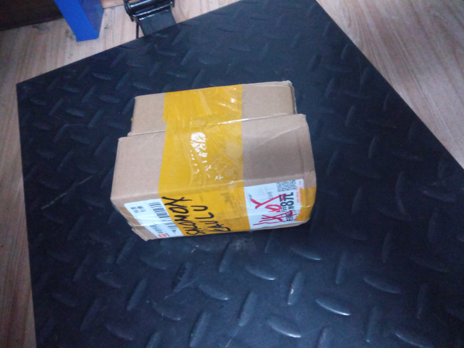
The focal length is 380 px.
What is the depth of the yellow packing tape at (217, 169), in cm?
33.4
